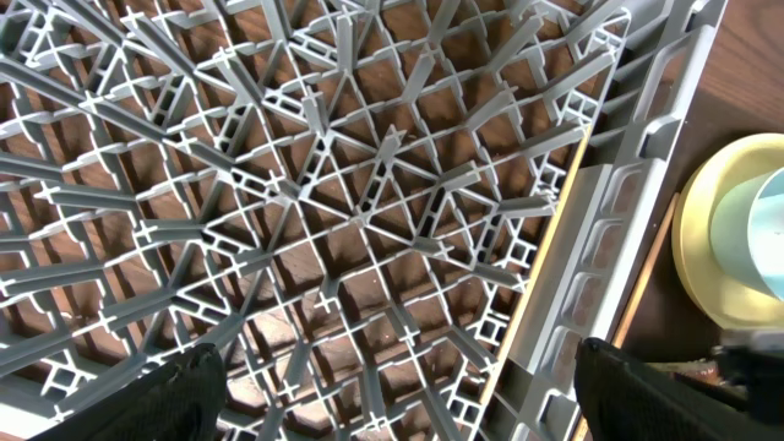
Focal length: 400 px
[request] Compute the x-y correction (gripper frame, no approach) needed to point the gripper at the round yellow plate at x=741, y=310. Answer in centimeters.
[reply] Right 31.0 centimeters, down 15.4 centimeters.
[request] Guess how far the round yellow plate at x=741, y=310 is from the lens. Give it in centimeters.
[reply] 35.2 centimeters.
